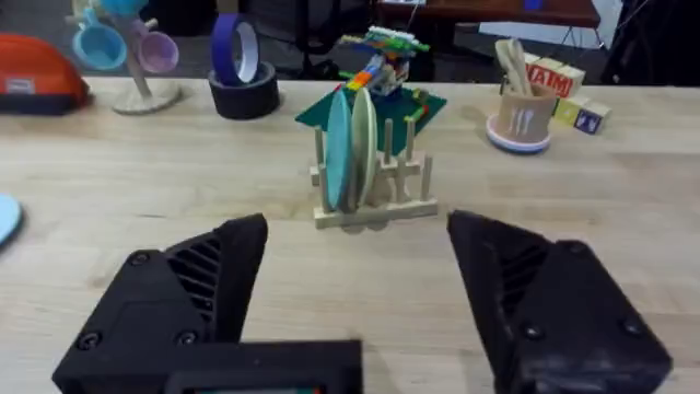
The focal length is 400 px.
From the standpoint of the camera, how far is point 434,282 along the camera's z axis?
35.5 centimetres

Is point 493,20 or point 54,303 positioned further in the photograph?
point 493,20

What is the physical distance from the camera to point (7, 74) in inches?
21.65

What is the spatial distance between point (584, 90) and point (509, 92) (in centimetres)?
23.4

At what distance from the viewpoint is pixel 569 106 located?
0.534 m

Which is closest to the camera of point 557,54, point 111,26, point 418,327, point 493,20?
point 418,327

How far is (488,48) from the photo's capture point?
2.656 meters

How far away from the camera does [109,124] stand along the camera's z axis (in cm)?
55.7

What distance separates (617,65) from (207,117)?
2.401m

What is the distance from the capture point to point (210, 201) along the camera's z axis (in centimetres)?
43.6

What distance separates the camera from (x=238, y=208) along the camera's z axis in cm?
42.8

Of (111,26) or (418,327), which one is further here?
(111,26)

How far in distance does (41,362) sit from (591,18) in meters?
1.454

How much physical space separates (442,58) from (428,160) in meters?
2.311

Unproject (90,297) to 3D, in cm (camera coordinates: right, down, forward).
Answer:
(-23.1, 9.2, 34.8)

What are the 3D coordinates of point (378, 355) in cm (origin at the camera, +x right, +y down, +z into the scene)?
(1.9, 12.6, 30.7)

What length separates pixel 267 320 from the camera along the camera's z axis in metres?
0.330

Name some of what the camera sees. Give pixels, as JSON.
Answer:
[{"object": "light-wood dowel dish rack", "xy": [380, 180]}]
